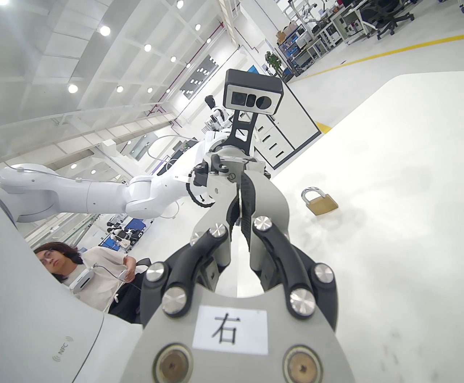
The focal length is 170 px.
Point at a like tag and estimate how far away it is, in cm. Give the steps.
Pixel: (229, 332)
Opposite edges: (195, 326), (267, 333)
Size in pixels = √((267 - 195)² + (333 - 326)²) = 72 px
Physical size ≈ 2.2 cm
Distance = focal length × physical size / size in pixels = 170 × 2.2 / 72 = 5.2 cm
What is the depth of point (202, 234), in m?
0.088
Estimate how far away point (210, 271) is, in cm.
7.9
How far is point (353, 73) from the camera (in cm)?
267.0
